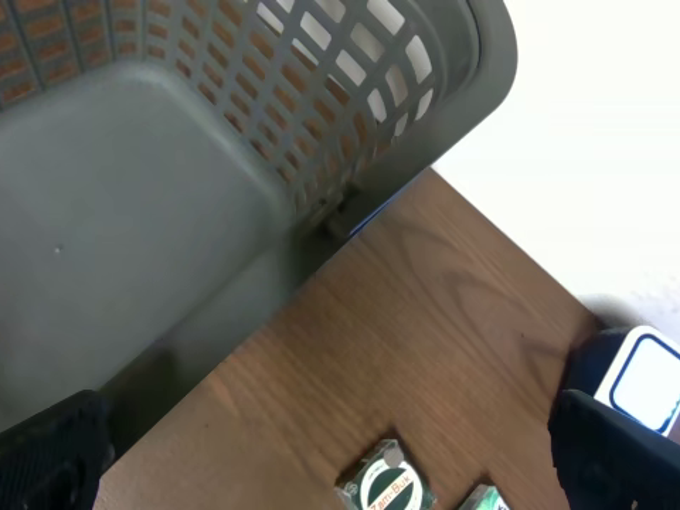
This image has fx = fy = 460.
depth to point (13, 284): 32.1 centimetres
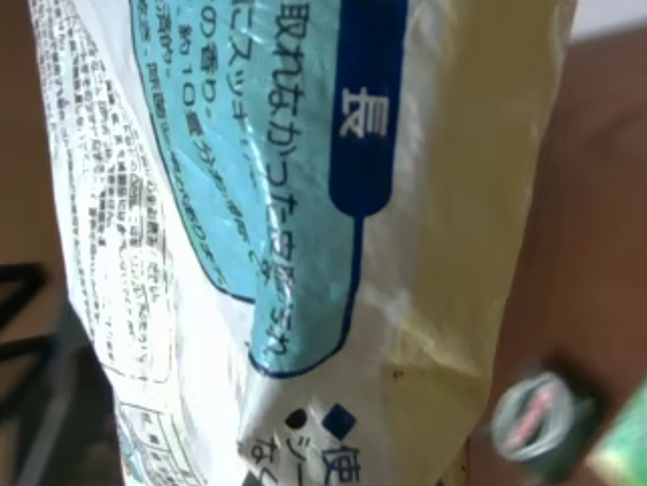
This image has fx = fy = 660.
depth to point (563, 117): 55.6 centimetres
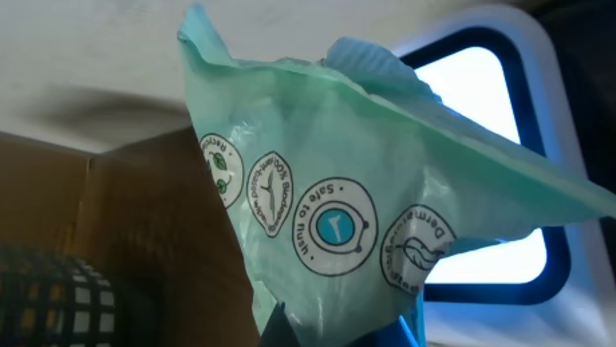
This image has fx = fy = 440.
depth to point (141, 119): 53.0 centimetres
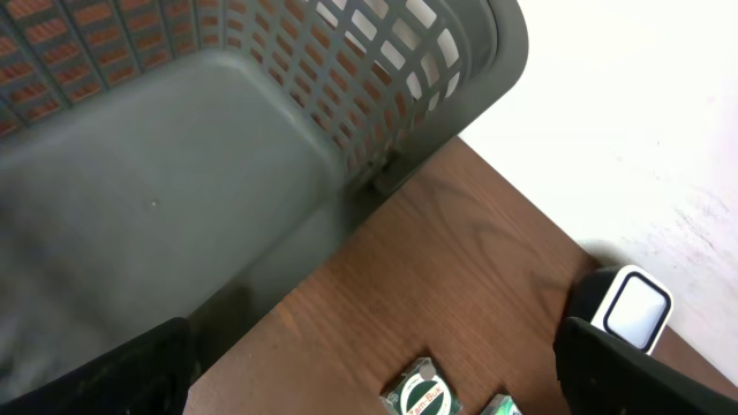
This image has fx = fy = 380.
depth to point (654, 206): 44.7 centimetres
